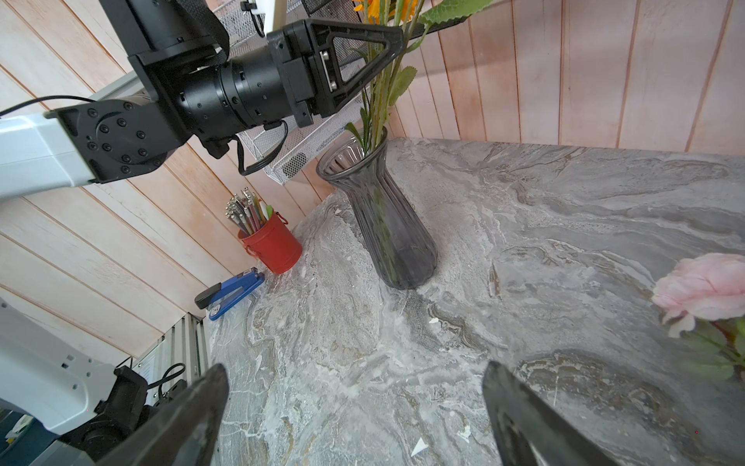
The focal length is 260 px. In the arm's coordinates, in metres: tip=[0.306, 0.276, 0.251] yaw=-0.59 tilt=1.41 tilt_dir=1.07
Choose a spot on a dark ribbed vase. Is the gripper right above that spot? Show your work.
Dark ribbed vase: pixel (394, 238)
Where the gripper would land: below the image
Offset right in the image ≈ -0.015 m
Offset up in the image ≈ 0.225 m
Image right, in the arm's axes = (cos(yaw), sin(yaw)) = (cos(-0.59), sin(-0.59)) = (0.831, -0.556)
Image up, in the arm's axes = (-sin(yaw), cos(yaw)) = (0.556, 0.831)
Move = offset right * image right + offset up * image up = -0.015 * (0.831, -0.556) + 0.225 * (0.556, 0.831) = (0.113, 0.195) m
Goal = tip + move = (0.306, 0.276) + (0.113, 0.195) = (0.419, 0.471) m
Distance to move = sqrt(0.113^2 + 0.195^2) = 0.225 m
Lined up (within 0.02 m)? 0.225 >= 0.02, so no
